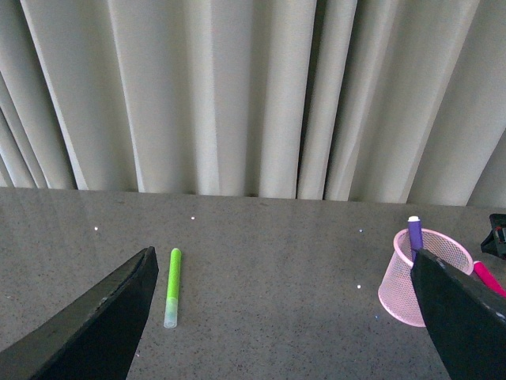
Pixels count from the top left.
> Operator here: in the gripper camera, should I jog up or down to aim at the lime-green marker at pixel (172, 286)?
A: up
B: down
B
